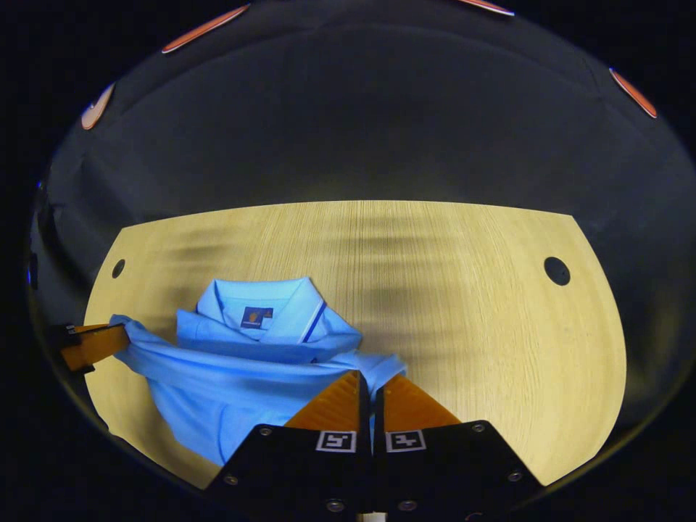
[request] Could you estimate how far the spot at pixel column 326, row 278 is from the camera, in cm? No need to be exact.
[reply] 29
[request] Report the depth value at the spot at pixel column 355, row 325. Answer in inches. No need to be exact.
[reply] 10
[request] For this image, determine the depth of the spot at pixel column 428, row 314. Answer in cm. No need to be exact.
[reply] 25
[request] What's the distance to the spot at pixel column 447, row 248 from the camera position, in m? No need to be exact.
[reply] 0.31
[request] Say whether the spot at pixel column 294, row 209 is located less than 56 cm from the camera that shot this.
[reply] Yes.
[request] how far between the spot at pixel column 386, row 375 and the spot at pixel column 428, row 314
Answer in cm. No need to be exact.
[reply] 15
